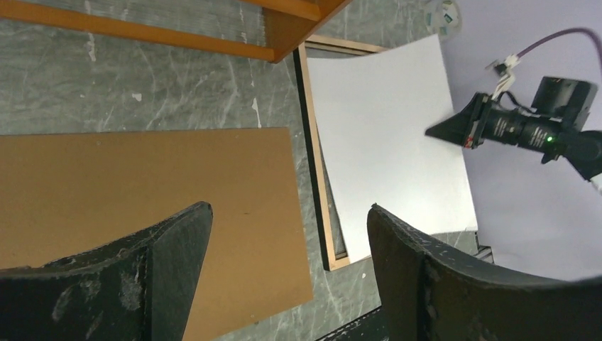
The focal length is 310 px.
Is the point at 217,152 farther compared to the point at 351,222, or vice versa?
the point at 351,222

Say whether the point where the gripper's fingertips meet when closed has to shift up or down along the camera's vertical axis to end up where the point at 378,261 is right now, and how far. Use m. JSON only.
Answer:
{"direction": "down", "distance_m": 0.019}

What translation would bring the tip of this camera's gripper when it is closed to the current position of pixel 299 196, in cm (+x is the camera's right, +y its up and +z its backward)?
(0.6, -2.5, -39.8)

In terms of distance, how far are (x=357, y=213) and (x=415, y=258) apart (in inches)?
21.25

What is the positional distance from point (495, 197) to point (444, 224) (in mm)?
317

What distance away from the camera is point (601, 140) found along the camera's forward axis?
0.428 metres

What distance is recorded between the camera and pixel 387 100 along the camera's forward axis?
65.6 cm

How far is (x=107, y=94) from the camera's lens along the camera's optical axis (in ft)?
1.324

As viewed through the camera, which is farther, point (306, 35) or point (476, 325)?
point (306, 35)

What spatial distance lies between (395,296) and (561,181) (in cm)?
85.0

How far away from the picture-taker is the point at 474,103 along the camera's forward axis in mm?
550

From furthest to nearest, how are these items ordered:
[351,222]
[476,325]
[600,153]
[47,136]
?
[351,222] > [600,153] > [47,136] > [476,325]

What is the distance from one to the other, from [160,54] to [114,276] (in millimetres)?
452

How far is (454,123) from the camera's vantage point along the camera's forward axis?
582 millimetres

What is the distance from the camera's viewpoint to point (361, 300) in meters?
0.599

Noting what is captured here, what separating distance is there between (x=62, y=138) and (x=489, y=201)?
38.05 inches

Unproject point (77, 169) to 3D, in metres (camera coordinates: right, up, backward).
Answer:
(-0.277, 0.004, -0.376)

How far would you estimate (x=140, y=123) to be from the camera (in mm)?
421

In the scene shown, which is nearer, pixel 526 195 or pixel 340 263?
pixel 340 263

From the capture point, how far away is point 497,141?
0.534 meters

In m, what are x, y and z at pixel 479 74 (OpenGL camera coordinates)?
(0.492, 0.269, -0.834)

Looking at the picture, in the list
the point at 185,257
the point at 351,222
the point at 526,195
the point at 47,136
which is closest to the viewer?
the point at 185,257

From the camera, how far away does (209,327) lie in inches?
17.34

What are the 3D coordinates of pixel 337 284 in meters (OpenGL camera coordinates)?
(0.070, -0.209, -0.572)

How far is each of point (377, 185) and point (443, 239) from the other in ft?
0.871

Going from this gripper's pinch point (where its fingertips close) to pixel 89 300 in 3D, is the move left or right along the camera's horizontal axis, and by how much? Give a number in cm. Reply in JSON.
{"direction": "left", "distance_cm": 3.8}

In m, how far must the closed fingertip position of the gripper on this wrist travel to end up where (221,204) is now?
0.342
